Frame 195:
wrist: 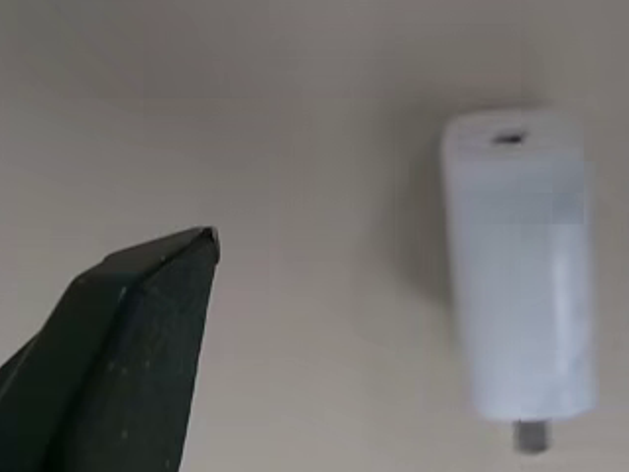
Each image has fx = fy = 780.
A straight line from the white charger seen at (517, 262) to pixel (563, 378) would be 2.3 centimetres long.
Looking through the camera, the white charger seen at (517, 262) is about 12.5 centimetres away.
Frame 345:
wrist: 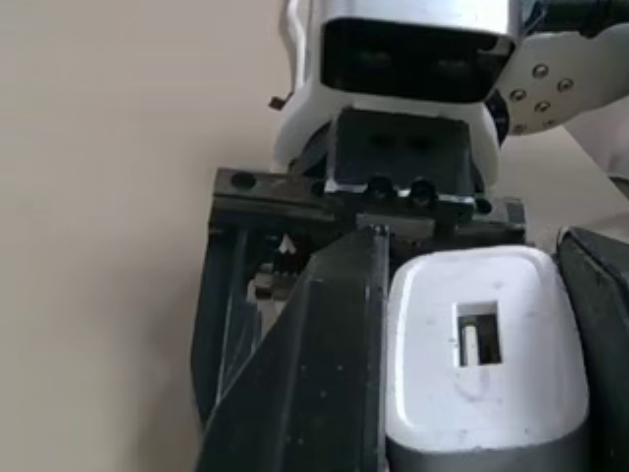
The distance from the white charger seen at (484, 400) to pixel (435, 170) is 11.0 centimetres.
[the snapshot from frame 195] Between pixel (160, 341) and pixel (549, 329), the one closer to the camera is pixel (160, 341).
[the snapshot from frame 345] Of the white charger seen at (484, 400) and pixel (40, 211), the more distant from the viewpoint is pixel (40, 211).
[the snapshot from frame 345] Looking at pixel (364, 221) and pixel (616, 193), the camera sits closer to pixel (364, 221).
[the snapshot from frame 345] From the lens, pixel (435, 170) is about 18.3 centimetres away.
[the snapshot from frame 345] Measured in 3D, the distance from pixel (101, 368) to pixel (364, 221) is 10.0 centimetres.
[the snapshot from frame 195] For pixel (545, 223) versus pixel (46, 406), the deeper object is pixel (545, 223).
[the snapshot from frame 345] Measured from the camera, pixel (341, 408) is 6.6 centimetres away.
